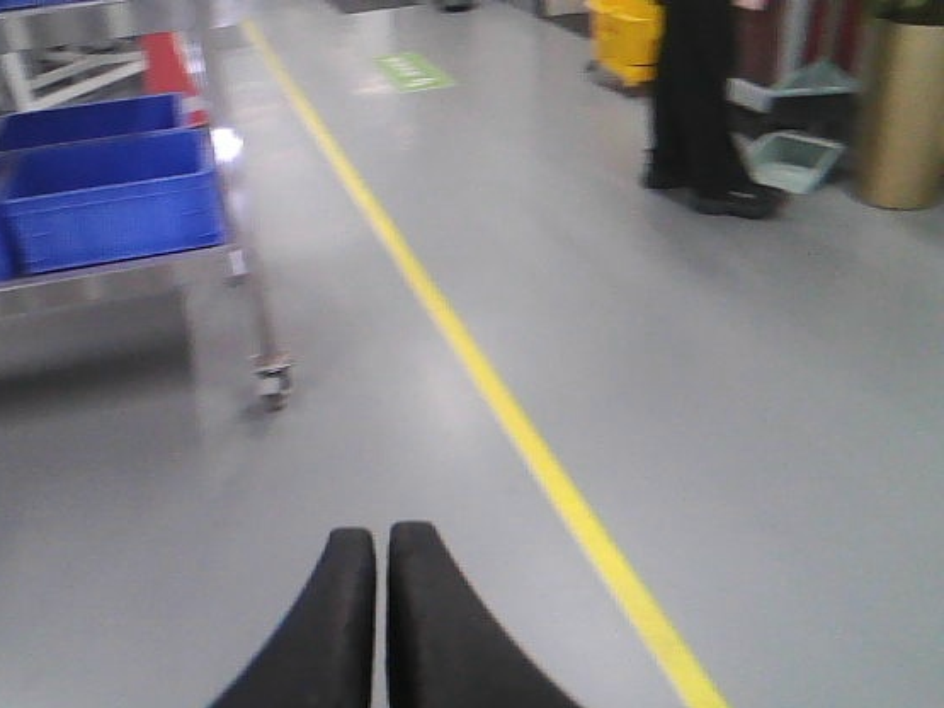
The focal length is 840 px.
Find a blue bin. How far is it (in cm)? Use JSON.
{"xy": [133, 196], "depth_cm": 168.6}
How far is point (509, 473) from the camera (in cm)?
168.0
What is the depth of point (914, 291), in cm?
217.9
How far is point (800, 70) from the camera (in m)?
2.87
